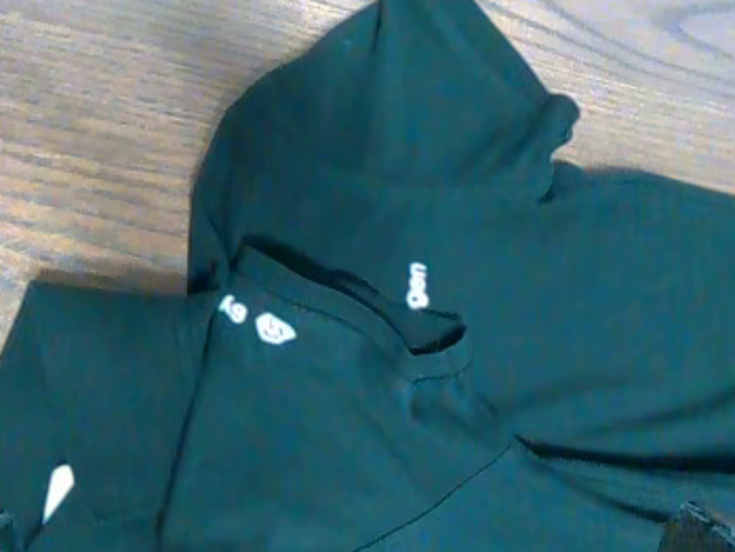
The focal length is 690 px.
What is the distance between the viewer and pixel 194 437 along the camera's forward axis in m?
0.312

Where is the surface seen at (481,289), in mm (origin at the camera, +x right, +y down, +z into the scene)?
(64, 8, 392)

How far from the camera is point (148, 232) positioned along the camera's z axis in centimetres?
33.8

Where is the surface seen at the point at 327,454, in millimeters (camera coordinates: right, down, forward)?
(-20, 87, 332)

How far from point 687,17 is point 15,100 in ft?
1.476

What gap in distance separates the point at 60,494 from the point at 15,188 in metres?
0.145

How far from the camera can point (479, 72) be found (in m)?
0.423

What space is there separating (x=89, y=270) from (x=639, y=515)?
32.9 cm

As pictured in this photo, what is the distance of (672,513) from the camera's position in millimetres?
399

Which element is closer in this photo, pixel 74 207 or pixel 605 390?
pixel 74 207

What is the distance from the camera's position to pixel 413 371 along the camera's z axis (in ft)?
1.160

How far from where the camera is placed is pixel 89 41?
35.1 cm

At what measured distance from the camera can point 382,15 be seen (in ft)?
1.344

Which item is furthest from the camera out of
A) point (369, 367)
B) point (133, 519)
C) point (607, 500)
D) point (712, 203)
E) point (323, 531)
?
point (712, 203)

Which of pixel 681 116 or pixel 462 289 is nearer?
pixel 462 289

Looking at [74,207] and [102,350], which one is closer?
[102,350]

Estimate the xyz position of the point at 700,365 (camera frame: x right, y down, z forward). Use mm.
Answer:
(208, 56, 432)

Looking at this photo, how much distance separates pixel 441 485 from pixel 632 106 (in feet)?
0.942

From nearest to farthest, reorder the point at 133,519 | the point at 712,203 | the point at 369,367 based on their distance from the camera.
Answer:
the point at 133,519
the point at 369,367
the point at 712,203

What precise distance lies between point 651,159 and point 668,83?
0.207 ft

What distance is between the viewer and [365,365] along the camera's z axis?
34.7cm

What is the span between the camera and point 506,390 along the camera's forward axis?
382mm

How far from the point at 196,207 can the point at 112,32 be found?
106mm
